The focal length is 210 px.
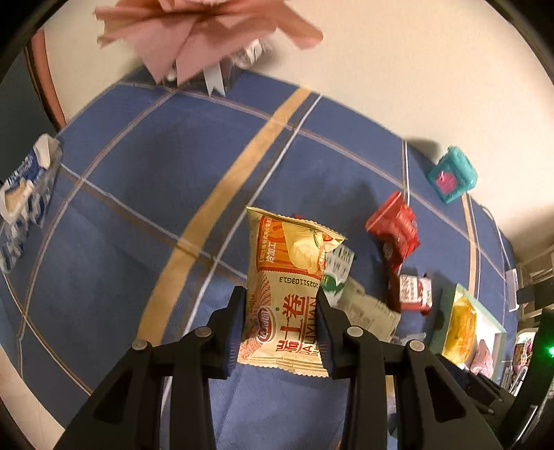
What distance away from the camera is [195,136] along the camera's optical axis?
0.25 meters

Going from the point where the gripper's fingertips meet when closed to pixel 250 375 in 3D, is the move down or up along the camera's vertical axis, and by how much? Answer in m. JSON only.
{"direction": "down", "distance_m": 0.092}

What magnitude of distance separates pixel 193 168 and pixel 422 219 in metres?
0.34

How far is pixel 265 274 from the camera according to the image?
10.1 cm

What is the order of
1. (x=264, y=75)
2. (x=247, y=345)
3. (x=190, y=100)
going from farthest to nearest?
(x=264, y=75)
(x=190, y=100)
(x=247, y=345)

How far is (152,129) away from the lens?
0.806ft

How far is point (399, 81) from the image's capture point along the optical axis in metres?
0.27

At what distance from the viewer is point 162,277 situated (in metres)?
0.18

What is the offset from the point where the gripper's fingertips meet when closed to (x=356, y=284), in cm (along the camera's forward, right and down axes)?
(6.4, 7.9, 1.1)

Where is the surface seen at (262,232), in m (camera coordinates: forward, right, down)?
(0.111, -0.007, -0.002)

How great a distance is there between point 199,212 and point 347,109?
346 mm

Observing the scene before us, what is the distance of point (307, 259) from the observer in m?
0.10

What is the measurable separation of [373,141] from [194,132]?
29.5 cm

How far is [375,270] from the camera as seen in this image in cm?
23.0

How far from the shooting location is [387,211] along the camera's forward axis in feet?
0.71

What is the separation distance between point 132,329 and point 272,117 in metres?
0.33

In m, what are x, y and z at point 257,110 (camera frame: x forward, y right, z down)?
(0.296, -0.029, -0.202)

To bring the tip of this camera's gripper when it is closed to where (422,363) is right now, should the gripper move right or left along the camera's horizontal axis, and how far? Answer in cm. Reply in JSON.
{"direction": "right", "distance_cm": 5.1}

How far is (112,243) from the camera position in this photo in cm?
18.0

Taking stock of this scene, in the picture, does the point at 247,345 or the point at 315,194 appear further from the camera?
the point at 315,194

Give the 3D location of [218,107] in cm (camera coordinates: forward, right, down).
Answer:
(28.4, -9.1, -20.6)

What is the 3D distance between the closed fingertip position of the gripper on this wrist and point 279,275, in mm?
35

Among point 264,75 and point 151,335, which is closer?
point 151,335

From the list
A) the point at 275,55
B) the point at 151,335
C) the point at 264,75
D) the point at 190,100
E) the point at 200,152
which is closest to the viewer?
the point at 151,335

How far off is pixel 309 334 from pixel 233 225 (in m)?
0.15

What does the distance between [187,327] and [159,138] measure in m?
0.24

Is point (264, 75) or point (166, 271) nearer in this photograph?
point (166, 271)
